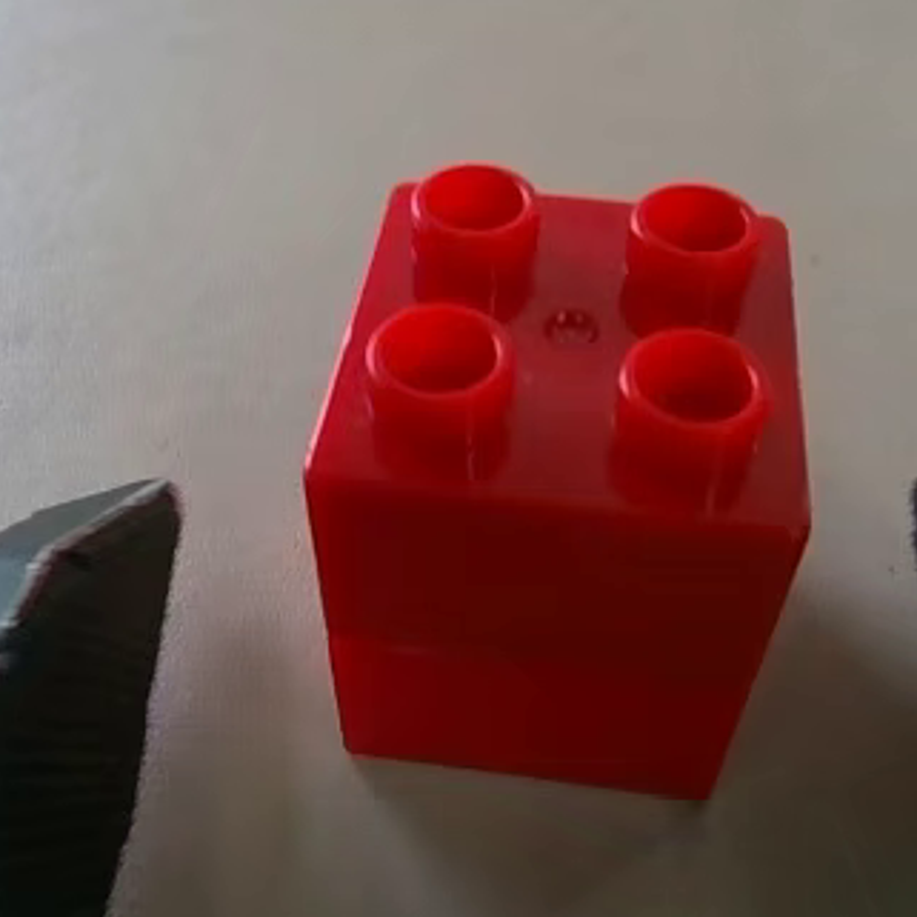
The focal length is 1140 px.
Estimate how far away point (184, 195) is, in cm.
14.5
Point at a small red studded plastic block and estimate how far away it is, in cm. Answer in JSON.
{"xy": [558, 478], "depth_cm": 7.1}
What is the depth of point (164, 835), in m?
0.089
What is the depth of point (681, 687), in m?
0.079
